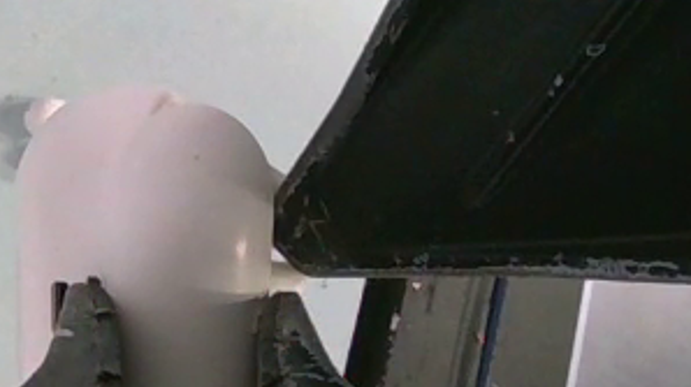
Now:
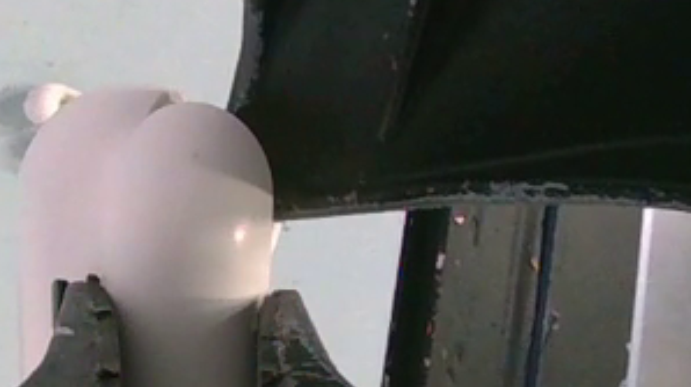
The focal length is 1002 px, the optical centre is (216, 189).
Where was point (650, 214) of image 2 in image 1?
[586, 303]
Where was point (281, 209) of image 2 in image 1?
moved
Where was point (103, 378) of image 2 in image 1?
on the gripper
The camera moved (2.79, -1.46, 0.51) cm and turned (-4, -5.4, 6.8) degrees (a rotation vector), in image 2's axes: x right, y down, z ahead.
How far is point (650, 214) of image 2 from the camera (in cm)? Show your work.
In image 1: (586, 303)
Lens distortion: small
With the camera's turn undone = (586, 303) rotated by (4, 5.4, -6.8) degrees = (703, 184)
Disparity in x = 703 - 650 = 53 px
Pixels from centre = 703 - 216 = 487 px
Depth = (focal length · move right - pixels from centre · move ahead) / disparity = (1002 · 2.79 - 487 · 0.51) / 53 = (2795.58 - 248.37) / 53 = 2547.21 / 53 = 48.1 cm
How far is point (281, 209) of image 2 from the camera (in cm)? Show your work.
In image 1: it moved, so can't triangulate
Estimated depth ≈ 14.6 cm
